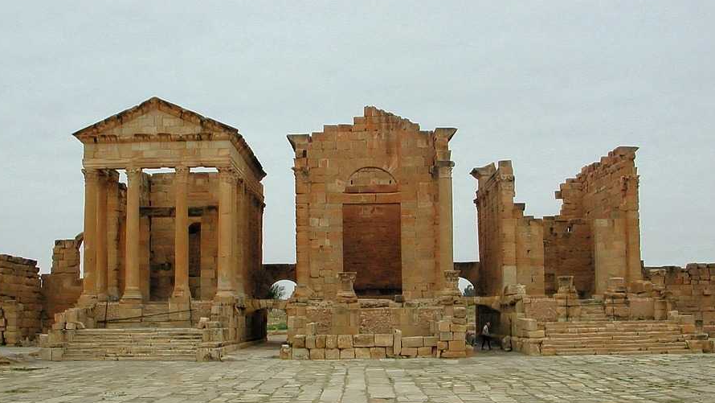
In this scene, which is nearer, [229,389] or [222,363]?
[229,389]

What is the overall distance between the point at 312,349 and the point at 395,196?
9.84 meters

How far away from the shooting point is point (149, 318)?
94.4 feet

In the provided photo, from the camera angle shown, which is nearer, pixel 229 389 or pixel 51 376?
pixel 229 389

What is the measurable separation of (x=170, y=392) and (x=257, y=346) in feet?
54.1

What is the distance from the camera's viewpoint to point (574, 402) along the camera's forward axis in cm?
1333

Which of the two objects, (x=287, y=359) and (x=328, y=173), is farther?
(x=328, y=173)

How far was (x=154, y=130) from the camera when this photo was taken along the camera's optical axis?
29820 millimetres

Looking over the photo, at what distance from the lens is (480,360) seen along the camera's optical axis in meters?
22.4

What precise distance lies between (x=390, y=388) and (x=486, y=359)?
807 centimetres

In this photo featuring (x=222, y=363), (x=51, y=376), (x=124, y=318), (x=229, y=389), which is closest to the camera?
(x=229, y=389)

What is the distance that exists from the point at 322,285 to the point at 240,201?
15.7ft

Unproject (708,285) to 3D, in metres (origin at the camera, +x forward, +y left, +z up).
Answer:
(33.90, -14.43, -3.44)

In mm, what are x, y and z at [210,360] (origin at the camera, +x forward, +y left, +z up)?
(23526, 4235, -4569)

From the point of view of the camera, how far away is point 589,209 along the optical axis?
34430mm

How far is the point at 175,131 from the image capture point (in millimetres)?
29811

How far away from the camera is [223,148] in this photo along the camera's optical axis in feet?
97.7

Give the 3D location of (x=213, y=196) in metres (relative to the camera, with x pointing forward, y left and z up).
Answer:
(34.82, 6.13, 0.20)

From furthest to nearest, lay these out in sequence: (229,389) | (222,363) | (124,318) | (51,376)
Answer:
(124,318) → (222,363) → (51,376) → (229,389)

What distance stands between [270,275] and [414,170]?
35.3 feet

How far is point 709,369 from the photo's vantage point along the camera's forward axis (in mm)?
18433

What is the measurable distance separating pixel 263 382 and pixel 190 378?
200 cm

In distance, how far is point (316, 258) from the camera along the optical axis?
30856 mm
